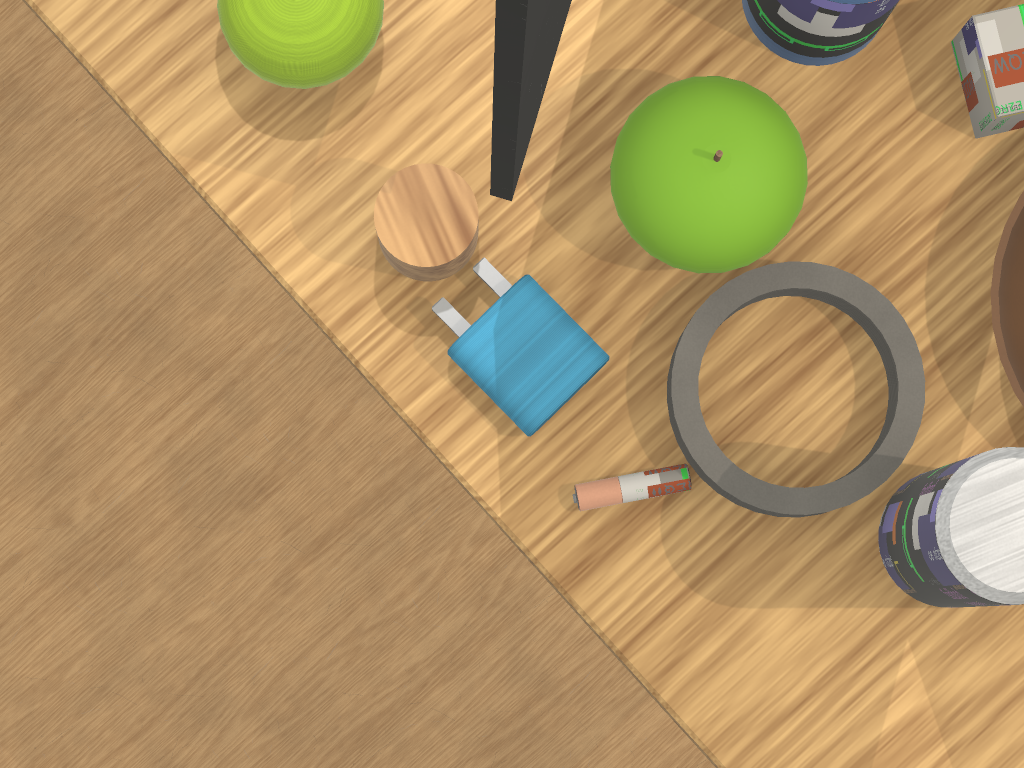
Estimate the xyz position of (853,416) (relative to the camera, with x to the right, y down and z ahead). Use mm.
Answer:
(132, 13, 1010)

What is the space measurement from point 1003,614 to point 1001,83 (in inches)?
8.00

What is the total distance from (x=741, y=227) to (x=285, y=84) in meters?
0.182

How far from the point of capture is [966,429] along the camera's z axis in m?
1.010

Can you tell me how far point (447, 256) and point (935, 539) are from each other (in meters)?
0.216

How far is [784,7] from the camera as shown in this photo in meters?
0.959

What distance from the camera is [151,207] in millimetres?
1872

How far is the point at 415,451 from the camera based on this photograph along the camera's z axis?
1858 mm

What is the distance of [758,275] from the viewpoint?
990 millimetres

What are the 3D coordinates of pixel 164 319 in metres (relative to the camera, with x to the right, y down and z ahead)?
(-0.248, -0.046, 1.865)

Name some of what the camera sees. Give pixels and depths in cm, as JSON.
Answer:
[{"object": "plug", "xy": [522, 349], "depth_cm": 98.8}, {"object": "battery", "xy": [632, 487], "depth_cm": 99.6}]

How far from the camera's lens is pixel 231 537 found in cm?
185.1

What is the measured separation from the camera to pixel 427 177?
0.975 metres

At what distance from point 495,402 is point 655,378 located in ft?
0.211

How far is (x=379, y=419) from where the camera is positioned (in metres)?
1.860
